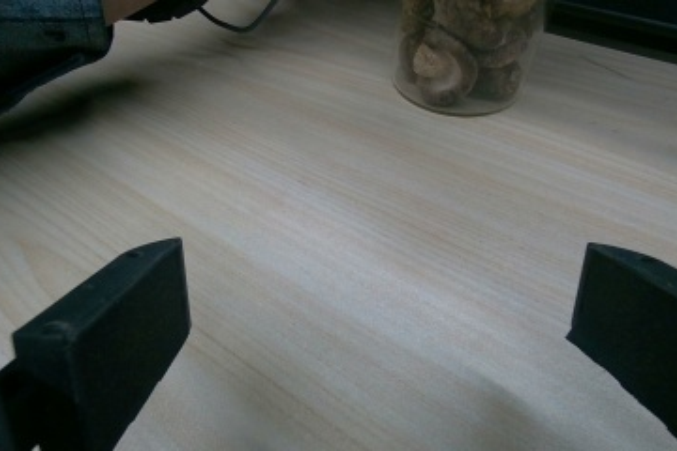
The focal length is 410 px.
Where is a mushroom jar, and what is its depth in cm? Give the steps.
Location: (467, 38)
Endpoints: (397, 57), (531, 57)
Size in pixels = 531 - 397 = 134 px
Real size ≈ 5.7 cm
Depth = focal length × real size / size in pixels = 410 × 5.7 / 134 = 17.4 cm
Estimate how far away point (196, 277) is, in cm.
13.4
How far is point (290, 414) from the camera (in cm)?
10.7
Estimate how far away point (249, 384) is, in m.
0.112
